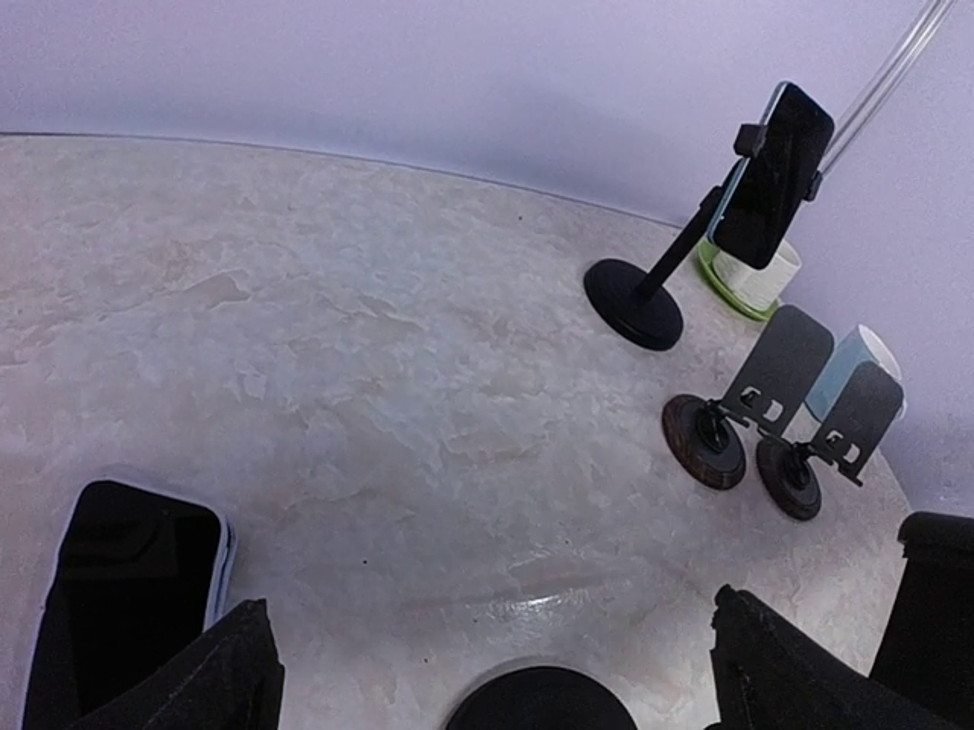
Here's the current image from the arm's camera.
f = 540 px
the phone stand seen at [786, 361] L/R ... right
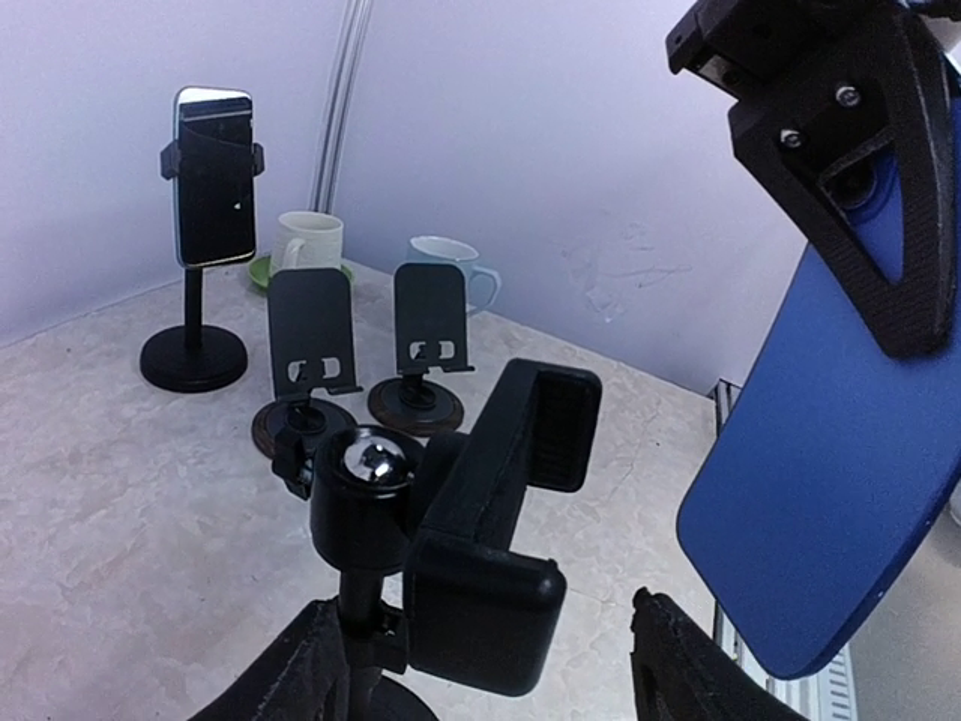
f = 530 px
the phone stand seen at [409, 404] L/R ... left
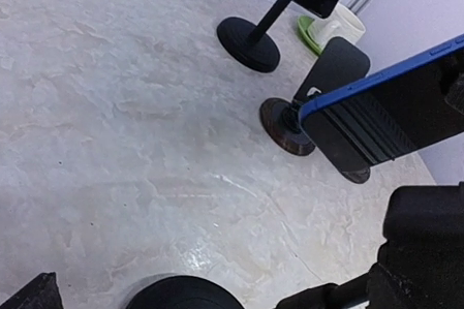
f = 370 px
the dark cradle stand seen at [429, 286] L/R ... right
